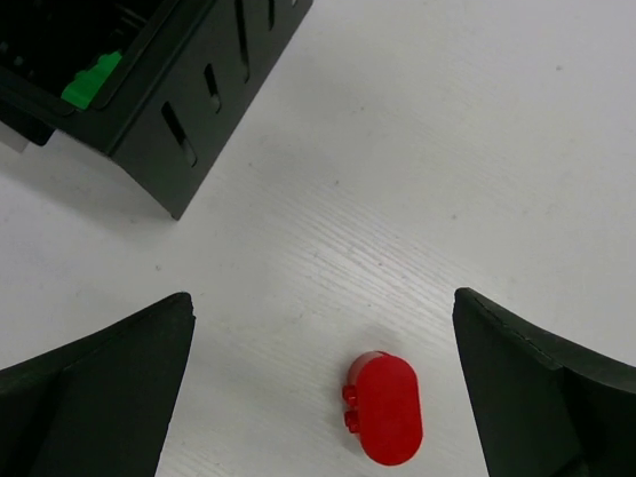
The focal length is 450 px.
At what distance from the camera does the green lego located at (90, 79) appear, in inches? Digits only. 9.9
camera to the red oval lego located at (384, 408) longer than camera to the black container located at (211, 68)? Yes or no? Yes.
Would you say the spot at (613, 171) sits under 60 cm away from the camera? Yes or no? Yes.
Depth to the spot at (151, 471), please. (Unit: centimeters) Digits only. 11.7
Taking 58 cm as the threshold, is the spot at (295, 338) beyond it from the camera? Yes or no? No.
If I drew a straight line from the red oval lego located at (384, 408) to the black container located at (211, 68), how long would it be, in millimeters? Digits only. 208
